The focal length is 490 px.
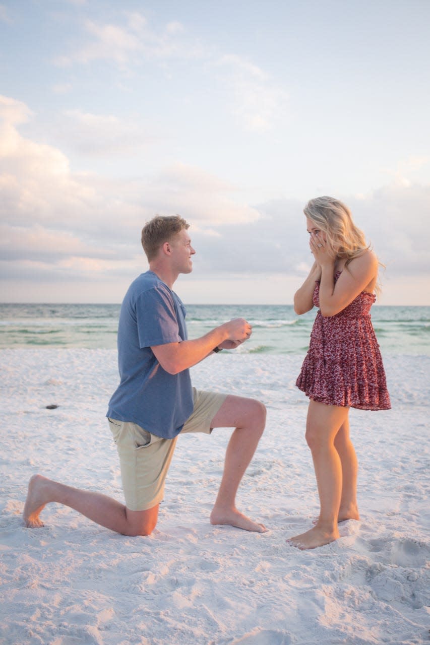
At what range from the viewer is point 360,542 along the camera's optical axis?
287 centimetres

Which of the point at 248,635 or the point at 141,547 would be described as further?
the point at 141,547

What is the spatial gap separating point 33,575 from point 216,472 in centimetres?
218

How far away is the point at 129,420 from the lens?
289 cm

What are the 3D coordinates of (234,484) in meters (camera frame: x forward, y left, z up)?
(3.24, -0.13, -1.07)

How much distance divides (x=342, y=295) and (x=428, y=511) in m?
1.76

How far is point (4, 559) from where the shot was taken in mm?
2668

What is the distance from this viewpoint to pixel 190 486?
4.09 m

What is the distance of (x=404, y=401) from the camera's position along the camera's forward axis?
8633mm

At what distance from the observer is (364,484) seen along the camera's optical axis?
4148 millimetres

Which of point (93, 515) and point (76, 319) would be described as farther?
point (76, 319)

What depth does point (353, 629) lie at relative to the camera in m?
2.06

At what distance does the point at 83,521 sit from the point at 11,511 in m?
0.51

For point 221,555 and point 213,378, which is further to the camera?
point 213,378

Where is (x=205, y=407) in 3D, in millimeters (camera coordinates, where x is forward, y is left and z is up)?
(3186, 62, -555)

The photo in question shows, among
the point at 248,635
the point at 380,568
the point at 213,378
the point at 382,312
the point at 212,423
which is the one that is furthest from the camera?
the point at 382,312

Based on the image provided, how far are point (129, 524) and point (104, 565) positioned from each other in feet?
1.20

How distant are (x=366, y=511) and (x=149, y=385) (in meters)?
1.81

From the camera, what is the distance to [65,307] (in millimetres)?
61469

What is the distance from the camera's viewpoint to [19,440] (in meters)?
5.39

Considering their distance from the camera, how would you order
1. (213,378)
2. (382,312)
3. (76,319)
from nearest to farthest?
(213,378) < (76,319) < (382,312)

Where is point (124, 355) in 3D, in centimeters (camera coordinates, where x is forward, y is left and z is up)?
(298, 55, -20)

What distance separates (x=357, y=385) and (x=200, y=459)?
242 centimetres
